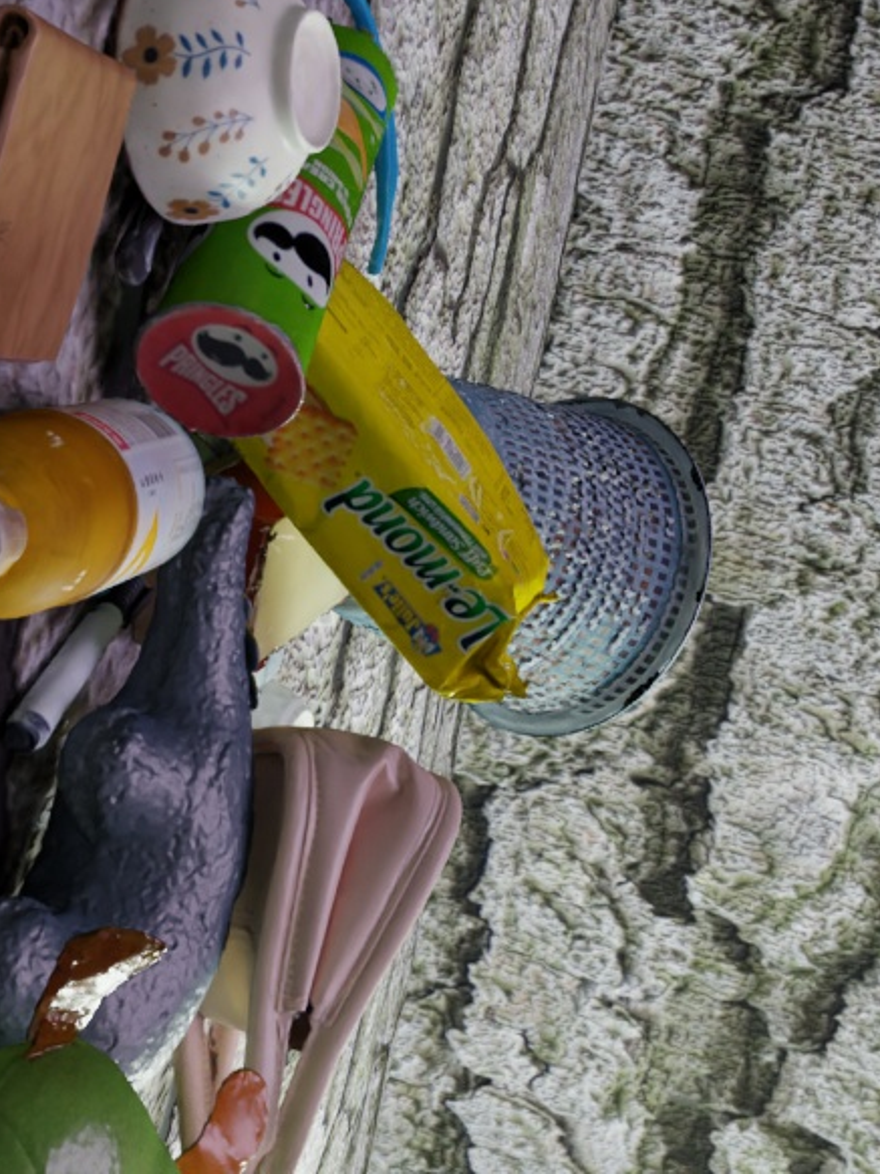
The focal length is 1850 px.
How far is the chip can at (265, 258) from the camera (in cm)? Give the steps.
Edge pixels: (390, 63), (183, 428)
Actual span across the view ≈ 18.9 cm
Span in pixels = √((390 - 183)² + (428 - 63)²) = 420 px
Distance = focal length × actual span / span in pixels = 1850 × 18.9 / 420 = 83.2 cm
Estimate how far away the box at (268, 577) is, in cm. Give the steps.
Edge pixels: (139, 639), (288, 520)
Actual span across the view ≈ 9.9 cm
Span in pixels = √((288 - 139)² + (639 - 520)²) = 191 px
Distance = focal length × actual span / span in pixels = 1850 × 9.9 / 191 = 95.9 cm
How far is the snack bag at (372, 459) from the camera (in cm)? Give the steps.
Edge pixels: (342, 267), (520, 696)
Actual span across the view ≈ 23.2 cm
Span in pixels = √((520 - 342)² + (696 - 267)²) = 464 px
Distance = focal length × actual span / span in pixels = 1850 × 23.2 / 464 = 92.5 cm
